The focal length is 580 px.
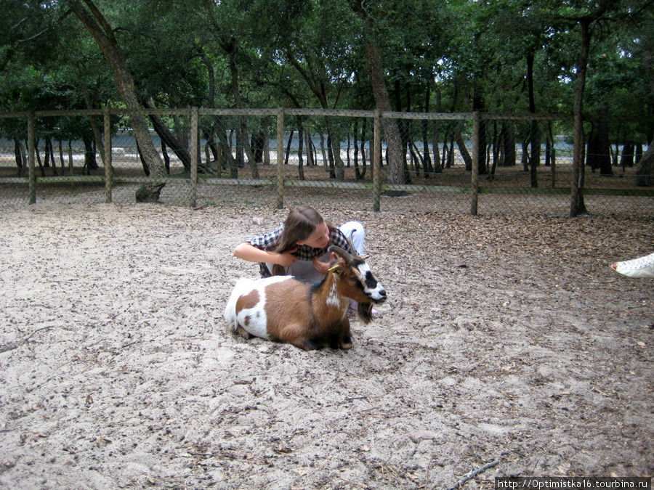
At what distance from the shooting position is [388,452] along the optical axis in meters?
2.79

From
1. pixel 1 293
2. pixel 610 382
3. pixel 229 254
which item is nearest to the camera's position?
pixel 610 382

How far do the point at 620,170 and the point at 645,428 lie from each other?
26894mm

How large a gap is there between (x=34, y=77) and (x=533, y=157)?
1452 centimetres

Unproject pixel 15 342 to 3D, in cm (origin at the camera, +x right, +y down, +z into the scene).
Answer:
(-221, 69, 408)

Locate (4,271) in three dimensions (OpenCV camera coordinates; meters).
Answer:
(-3.44, 0.28, 6.14)

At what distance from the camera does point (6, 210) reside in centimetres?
1127

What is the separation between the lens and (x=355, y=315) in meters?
4.76

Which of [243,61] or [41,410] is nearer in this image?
[41,410]

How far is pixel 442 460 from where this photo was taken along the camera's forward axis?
2740 mm

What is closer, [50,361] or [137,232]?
[50,361]

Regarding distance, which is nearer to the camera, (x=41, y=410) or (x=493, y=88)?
(x=41, y=410)

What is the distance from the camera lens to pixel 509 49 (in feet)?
45.9

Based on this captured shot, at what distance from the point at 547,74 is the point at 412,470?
52.7 feet

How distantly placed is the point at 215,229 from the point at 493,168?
11.8 meters

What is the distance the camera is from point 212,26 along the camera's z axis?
1481 centimetres

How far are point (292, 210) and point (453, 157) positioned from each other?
18064mm

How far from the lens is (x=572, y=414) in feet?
10.4

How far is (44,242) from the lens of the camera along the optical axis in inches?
305

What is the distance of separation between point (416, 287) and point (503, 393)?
2.34m

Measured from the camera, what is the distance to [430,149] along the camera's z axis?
97.8 ft

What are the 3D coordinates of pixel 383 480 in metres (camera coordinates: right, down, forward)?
(0.25, 1.06, 2.58)

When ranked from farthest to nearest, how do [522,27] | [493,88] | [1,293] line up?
[493,88]
[522,27]
[1,293]
